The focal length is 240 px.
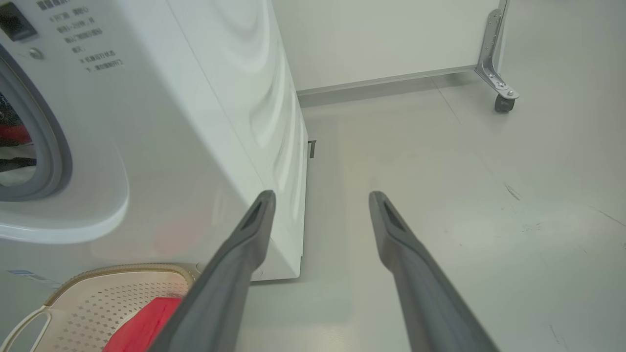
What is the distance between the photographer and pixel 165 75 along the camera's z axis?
0.17m

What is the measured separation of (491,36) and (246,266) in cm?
97.3

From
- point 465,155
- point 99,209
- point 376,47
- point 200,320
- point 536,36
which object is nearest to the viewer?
point 200,320

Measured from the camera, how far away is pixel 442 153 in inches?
25.41

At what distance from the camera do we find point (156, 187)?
259mm

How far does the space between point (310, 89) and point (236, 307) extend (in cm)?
86.1

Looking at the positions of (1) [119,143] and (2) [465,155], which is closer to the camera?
(1) [119,143]

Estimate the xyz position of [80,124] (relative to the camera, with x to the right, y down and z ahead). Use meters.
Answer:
(-0.218, -0.064, 0.223)

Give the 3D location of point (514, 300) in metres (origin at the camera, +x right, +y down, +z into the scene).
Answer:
(0.349, 0.185, 0.391)

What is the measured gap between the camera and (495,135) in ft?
2.13

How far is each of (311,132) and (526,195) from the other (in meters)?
0.61

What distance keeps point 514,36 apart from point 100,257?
1.60 meters

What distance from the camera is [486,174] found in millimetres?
572

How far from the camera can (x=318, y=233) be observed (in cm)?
55.8

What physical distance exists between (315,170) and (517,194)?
48.9 cm

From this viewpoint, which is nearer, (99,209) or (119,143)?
(119,143)

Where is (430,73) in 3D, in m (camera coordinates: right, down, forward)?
(0.399, -0.393, 0.782)

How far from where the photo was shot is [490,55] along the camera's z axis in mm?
735

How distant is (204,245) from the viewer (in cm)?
35.9

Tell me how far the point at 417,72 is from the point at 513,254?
0.62 m

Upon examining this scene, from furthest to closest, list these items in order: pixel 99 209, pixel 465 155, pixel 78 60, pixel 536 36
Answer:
pixel 536 36 > pixel 465 155 > pixel 99 209 > pixel 78 60

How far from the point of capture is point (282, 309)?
460 millimetres

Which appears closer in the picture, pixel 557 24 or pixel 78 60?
pixel 78 60
